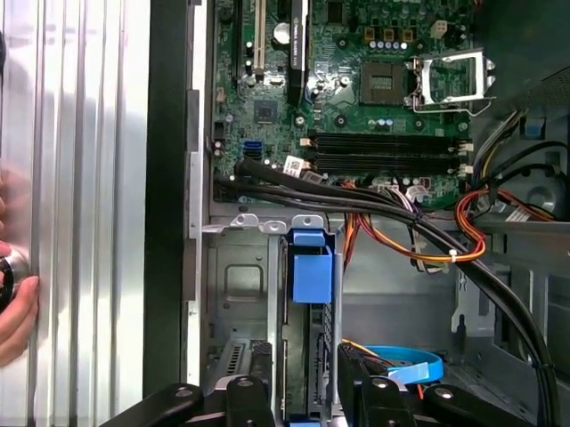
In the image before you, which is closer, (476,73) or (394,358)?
(394,358)

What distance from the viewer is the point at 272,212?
13.29 inches

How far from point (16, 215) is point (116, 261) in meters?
0.108

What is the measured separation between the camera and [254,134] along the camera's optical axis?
33.0 cm

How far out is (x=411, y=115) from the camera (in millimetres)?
335

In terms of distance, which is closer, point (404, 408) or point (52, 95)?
point (404, 408)

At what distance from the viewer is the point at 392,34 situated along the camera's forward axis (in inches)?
12.87

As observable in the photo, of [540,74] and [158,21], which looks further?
[540,74]

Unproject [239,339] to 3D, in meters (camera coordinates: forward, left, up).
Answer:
(0.341, 0.045, -0.118)

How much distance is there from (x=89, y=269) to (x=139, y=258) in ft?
0.168

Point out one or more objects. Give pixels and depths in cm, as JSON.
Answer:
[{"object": "disk", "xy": [313, 277], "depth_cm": 19.1}, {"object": "metal drive cage", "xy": [232, 266], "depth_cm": 34.5}]

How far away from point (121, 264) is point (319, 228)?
0.789 ft

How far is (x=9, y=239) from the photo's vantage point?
343mm

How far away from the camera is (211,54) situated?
0.330 m

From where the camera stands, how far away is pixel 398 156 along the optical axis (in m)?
0.329

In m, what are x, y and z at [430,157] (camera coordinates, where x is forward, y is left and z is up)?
(0.330, -0.137, 0.056)

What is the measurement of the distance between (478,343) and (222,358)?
0.754 feet

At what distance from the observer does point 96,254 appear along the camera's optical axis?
34.6 cm
